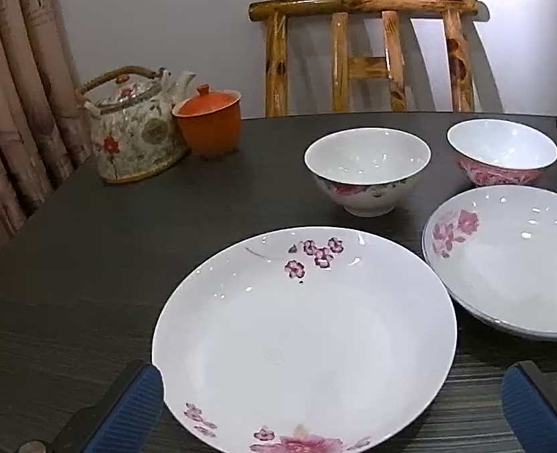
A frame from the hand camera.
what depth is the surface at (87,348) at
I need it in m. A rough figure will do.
0.30 meters
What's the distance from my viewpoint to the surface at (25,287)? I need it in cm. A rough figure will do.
38 centimeters
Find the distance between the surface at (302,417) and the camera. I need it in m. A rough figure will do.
0.22 meters
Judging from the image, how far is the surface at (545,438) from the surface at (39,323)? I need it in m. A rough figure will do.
0.39 meters
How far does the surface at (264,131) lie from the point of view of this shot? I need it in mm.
601 millimeters
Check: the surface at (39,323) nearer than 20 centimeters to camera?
no
